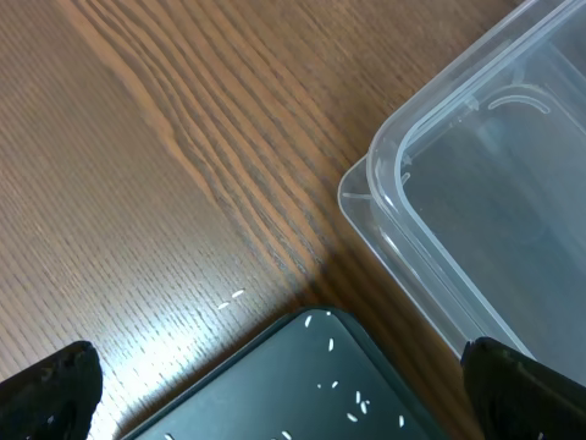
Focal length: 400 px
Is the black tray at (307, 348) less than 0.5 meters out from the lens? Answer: Yes.
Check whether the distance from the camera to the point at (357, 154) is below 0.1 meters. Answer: No.
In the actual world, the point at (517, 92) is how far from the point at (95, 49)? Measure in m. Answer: 0.244 meters.
